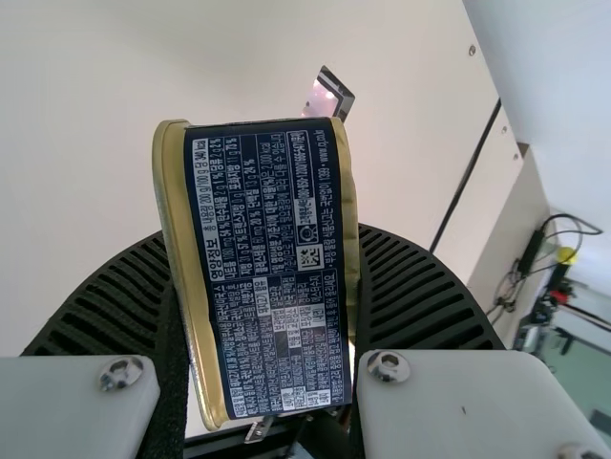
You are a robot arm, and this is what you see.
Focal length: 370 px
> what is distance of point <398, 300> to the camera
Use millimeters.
92 millimeters
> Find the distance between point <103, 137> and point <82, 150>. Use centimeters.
1.5 centimeters
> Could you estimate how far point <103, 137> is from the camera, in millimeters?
239 millimeters
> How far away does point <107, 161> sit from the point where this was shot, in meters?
0.245 meters
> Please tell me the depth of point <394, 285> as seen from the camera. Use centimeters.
9.6 centimeters
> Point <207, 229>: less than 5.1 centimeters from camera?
no
